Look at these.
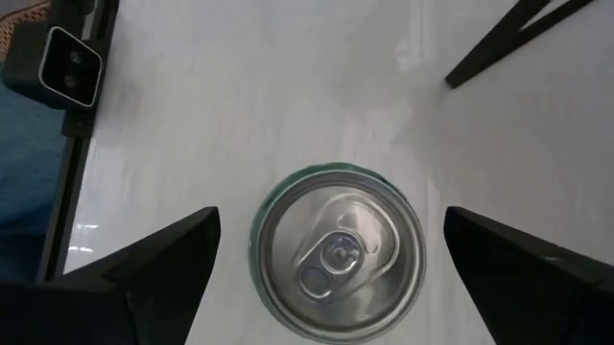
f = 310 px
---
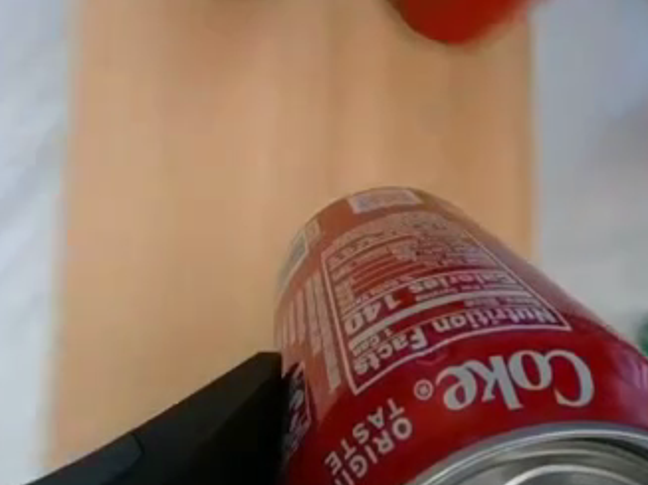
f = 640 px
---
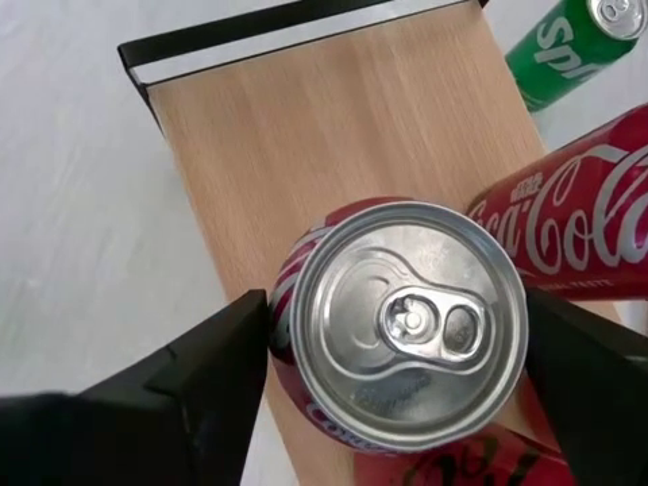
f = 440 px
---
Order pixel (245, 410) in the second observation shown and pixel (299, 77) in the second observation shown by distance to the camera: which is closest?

Pixel (245, 410) in the second observation shown.

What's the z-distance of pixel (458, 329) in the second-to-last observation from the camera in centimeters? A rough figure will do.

8 centimetres.

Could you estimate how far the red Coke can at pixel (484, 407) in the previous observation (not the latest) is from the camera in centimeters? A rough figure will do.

7 centimetres.

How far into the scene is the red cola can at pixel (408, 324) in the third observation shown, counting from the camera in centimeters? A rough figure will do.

10 centimetres.

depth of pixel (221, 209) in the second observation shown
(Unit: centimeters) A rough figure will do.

25 centimetres.

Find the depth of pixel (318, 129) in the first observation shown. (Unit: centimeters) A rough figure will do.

24 centimetres.

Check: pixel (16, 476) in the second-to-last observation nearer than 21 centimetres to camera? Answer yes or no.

No.

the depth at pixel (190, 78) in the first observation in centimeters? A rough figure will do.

25 centimetres.

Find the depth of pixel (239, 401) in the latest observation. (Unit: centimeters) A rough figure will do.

8 centimetres.

